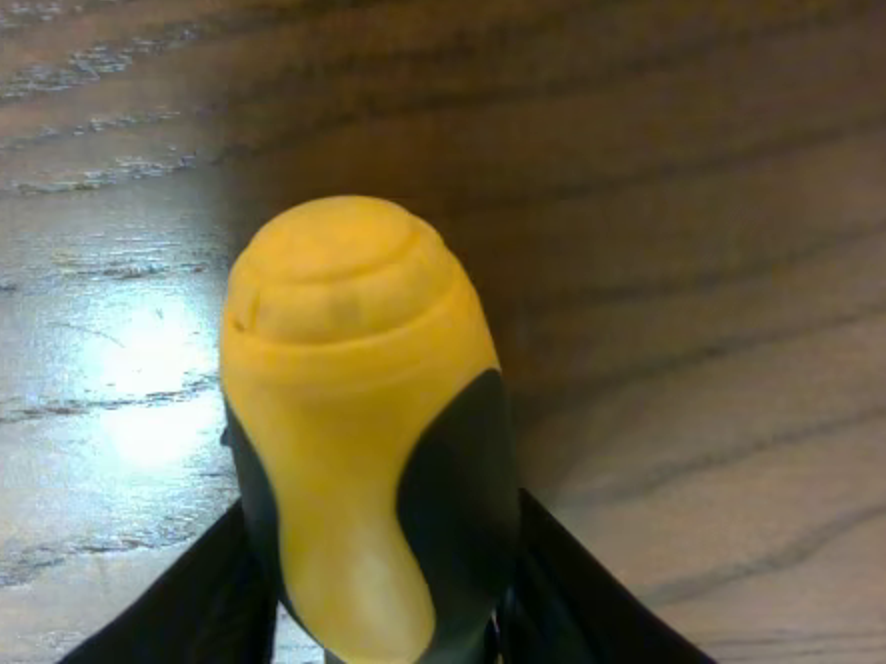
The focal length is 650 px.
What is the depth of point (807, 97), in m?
0.071
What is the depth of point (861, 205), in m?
0.077
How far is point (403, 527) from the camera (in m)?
0.070
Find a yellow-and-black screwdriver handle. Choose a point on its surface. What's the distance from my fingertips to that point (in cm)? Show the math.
Where the fingertips would meet: pixel (380, 539), depth ≈ 9.5 cm
Yellow-and-black screwdriver handle: pixel (359, 363), depth ≈ 6.6 cm
Forward = object depth - fingertip depth = 6.6 - 9.5 = -2.9 cm
Right of the fingertips ≈ -0.2 cm
Down from the fingertips ≈ -2.9 cm
Total distance = √(forward² + right² + down²) = √((-2.9)² + (-0.2)² + (-2.9)²) = 4.1 cm
